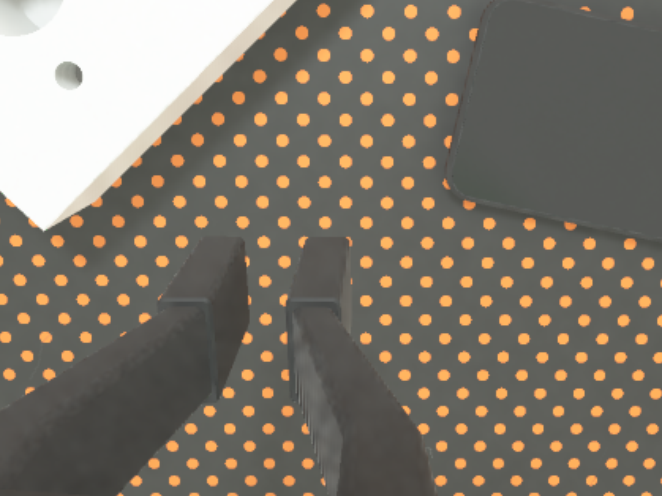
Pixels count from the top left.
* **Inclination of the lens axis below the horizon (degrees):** 74°
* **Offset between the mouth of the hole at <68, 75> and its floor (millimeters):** 15mm
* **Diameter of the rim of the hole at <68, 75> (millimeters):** 8mm
